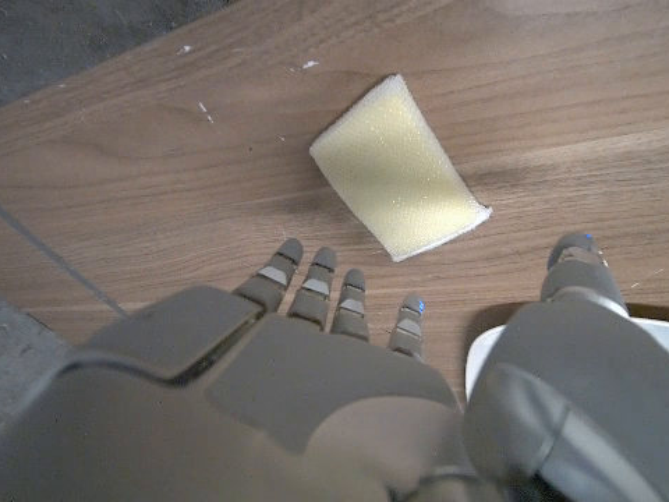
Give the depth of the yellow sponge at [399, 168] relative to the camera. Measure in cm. 19.6 cm
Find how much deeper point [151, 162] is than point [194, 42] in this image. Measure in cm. 7.3 cm
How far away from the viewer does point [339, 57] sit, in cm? 17.7 cm
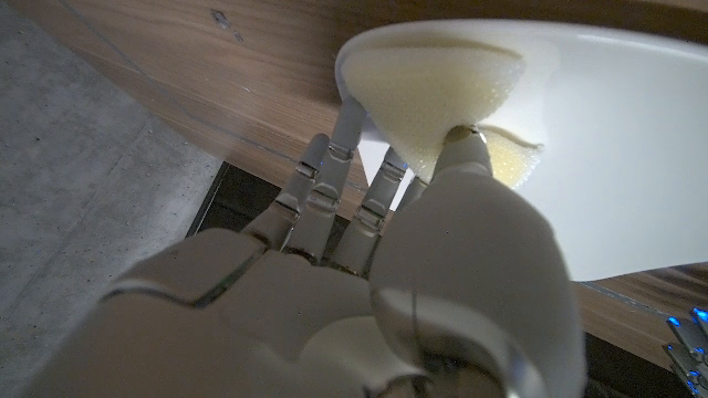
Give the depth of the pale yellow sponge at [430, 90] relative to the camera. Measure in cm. 9.0 cm
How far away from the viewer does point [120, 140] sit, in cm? 54.1 cm
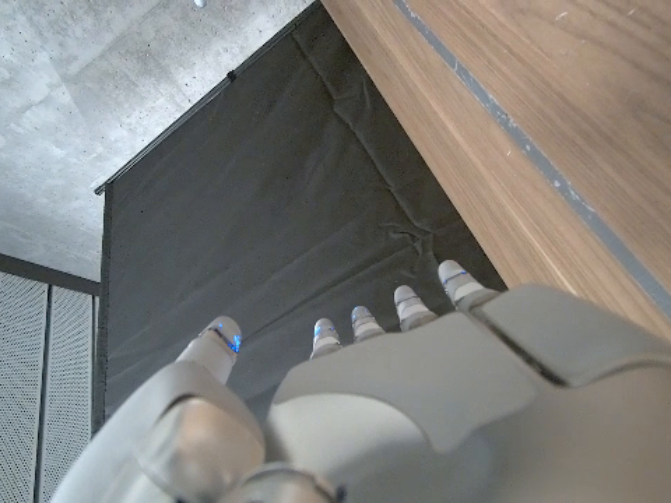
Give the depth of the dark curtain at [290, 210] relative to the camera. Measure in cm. 68.0 cm
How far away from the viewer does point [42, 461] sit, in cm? 101.7 cm
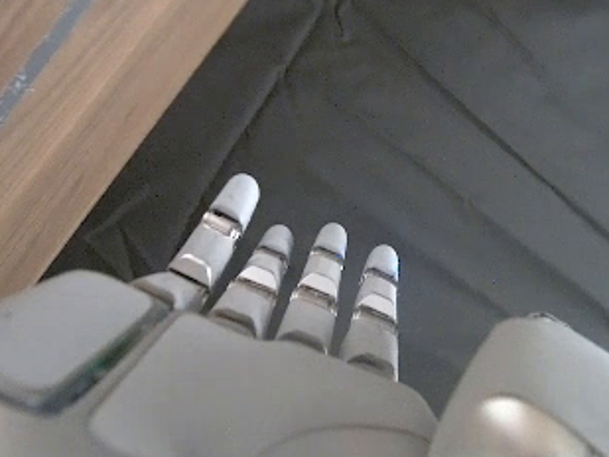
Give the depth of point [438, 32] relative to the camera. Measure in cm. 55.1 cm
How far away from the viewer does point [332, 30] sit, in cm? 54.2 cm
